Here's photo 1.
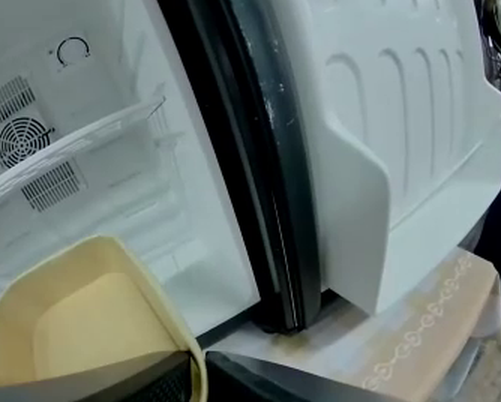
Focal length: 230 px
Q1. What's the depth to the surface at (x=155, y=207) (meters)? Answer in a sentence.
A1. The range from the camera to the surface at (x=155, y=207) is 0.359 meters.

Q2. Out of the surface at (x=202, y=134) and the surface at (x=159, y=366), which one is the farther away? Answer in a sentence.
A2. Measured from the camera, the farther of the surface at (x=202, y=134) and the surface at (x=159, y=366) is the surface at (x=202, y=134).

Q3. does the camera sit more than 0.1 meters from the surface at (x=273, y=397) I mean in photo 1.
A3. no

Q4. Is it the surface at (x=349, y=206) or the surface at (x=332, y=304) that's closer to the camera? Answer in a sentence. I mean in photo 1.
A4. From the camera's viewpoint, the closer of the surface at (x=349, y=206) and the surface at (x=332, y=304) is the surface at (x=349, y=206).

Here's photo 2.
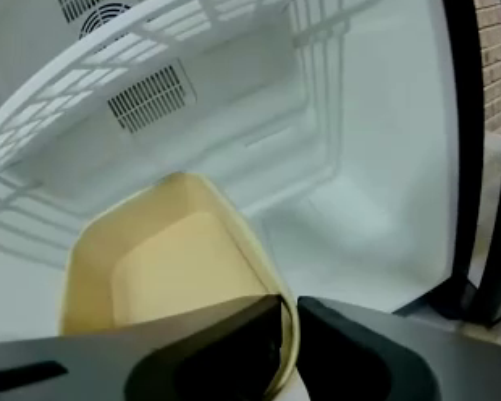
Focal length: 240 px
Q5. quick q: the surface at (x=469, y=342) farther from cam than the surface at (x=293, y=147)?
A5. no

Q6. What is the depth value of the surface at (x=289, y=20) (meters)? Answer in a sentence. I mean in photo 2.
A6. The photo places the surface at (x=289, y=20) at a depth of 0.198 meters.

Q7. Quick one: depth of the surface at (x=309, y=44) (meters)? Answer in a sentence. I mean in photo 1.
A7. The estimated depth of the surface at (x=309, y=44) from the camera is 0.132 meters.

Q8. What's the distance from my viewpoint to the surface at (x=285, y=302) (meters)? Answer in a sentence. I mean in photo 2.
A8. The camera sees the surface at (x=285, y=302) at a depth of 0.104 meters.

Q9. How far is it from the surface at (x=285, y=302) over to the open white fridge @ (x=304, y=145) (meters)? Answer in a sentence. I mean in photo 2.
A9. As the crow flies, the surface at (x=285, y=302) to the open white fridge @ (x=304, y=145) is 0.236 meters.

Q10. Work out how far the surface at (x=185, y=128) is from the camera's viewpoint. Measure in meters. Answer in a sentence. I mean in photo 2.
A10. The distance from the camera to the surface at (x=185, y=128) is 0.287 meters.

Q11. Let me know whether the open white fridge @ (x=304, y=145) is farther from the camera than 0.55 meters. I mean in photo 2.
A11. no

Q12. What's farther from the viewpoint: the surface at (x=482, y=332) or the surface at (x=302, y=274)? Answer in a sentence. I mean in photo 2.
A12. Measured from the camera, the farther of the surface at (x=482, y=332) and the surface at (x=302, y=274) is the surface at (x=302, y=274).

